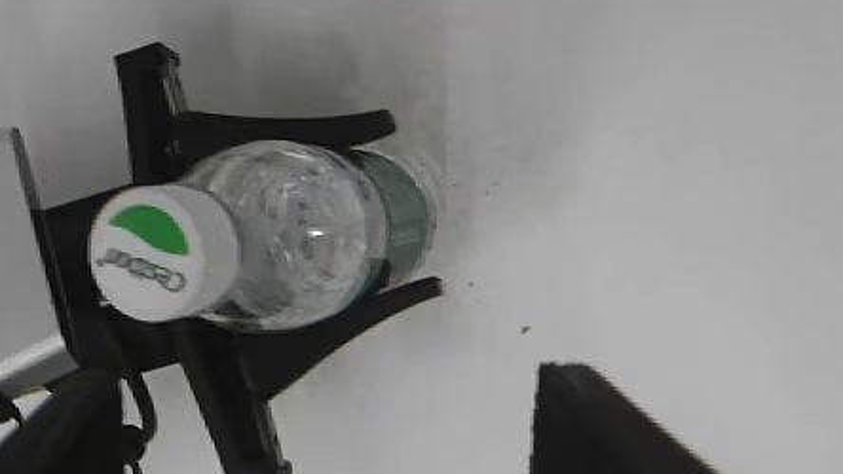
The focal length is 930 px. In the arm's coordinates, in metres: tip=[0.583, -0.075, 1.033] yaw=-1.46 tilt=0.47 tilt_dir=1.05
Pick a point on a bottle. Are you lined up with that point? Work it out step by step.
Bottle: pixel (278, 230)
Spot straight below the gripper: (572, 213)
Gap right in the picture ≈ -0.063 m
Gap up in the picture ≈ 0.008 m
Picture right, in the arm's axes = (cos(yaw), sin(yaw)) = (cos(-1.46), sin(-1.46)) = (0.111, -0.994)
Picture up, in the arm's axes = (-sin(yaw), cos(yaw)) = (0.994, 0.111)
Move = gap right × picture right + gap up × picture up = -0.063 × (0.111, -0.994) + 0.008 × (0.994, 0.111) = (0.001, 0.064) m
New position = tip + move = (0.583, -0.075) + (0.001, 0.064) = (0.584, -0.011) m
Distance to move = √(0.001² + 0.064²) = 0.064 m
Lined up (within 0.02 m)? 0.064 ≥ 0.02, so no
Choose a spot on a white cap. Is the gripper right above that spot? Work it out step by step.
White cap: pixel (164, 239)
Spot straight below the gripper: (572, 213)
Gap right in the picture ≈ -0.067 m
Gap up in the picture ≈ 0.012 m (measured parallel to the ground, though from here the point appears below the landing spot)
Picture right, in the arm's axes = (cos(yaw), sin(yaw)) = (cos(-1.46), sin(-1.46)) = (0.111, -0.994)
Picture up, in the arm's axes = (-sin(yaw), cos(yaw)) = (0.994, 0.111)
Move = gap right × picture right + gap up × picture up = -0.067 × (0.111, -0.994) + 0.012 × (0.994, 0.111) = (0.004, 0.068) m
New position = tip + move = (0.583, -0.075) + (0.004, 0.068) = (0.587, -0.007) m
Distance to move = √(0.004² + 0.068²) = 0.068 m
Lined up (within 0.02 m)? 0.068 ≥ 0.02, so no
